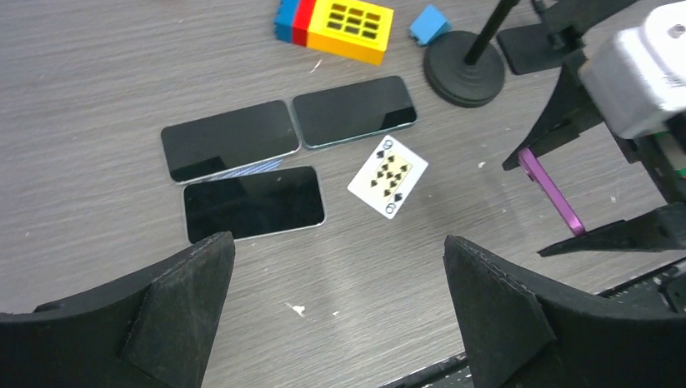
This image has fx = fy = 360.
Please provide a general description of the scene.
Several objects are spread across a greyish, wood-grained surface, including three dark rectangular slabs, a white card and some brightly coloured blocks. A black upright with a round base stands towards the back, and a mechanical arm holding a thin purple-pink piece enters from the right. Two dark gripper fingers are visible in the foreground.
How far off is the desk at (x=91, y=71) from the yellow brick at (x=351, y=27)?
around 30.6 centimetres
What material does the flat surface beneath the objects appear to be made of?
The surface appears to be made of wood or a wood-effect laminate.
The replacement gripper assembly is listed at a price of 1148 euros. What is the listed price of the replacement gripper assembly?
The replacement gripper assembly is listed at 1148 euros.
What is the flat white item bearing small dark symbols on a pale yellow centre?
A card, resembling a playing card
